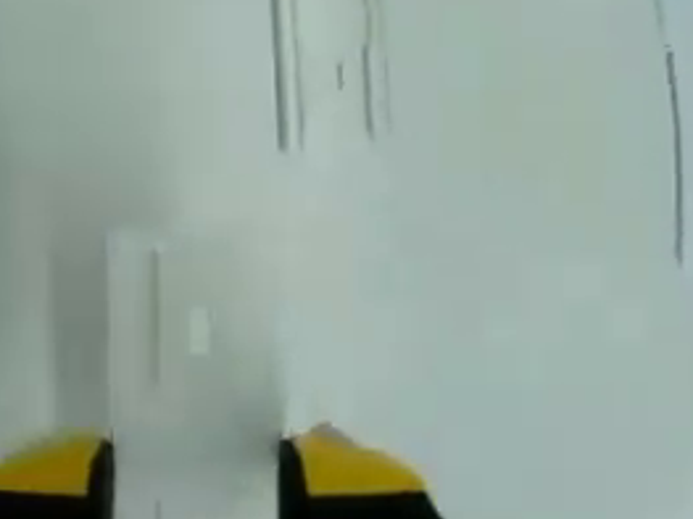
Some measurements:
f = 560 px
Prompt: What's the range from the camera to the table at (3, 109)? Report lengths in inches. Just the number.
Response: 5.5

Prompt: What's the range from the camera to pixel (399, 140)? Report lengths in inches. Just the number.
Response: 7.6

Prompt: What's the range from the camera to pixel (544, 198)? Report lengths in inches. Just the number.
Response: 8.9

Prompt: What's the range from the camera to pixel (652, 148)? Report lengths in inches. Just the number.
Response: 10.2

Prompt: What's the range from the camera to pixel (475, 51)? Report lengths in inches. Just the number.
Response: 8.1

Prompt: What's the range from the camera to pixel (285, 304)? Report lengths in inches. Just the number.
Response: 7.3

